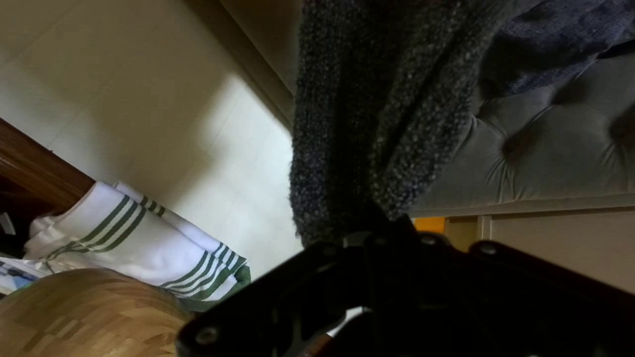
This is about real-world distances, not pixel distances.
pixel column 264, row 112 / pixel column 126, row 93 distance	25.8 centimeters
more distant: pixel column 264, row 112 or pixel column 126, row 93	pixel column 264, row 112
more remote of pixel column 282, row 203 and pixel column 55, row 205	pixel column 282, row 203
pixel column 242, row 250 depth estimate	61.9 centimeters
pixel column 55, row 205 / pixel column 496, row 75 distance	77.3 centimeters
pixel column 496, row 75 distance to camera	74.8 centimeters
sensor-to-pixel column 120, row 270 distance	44.5 centimeters
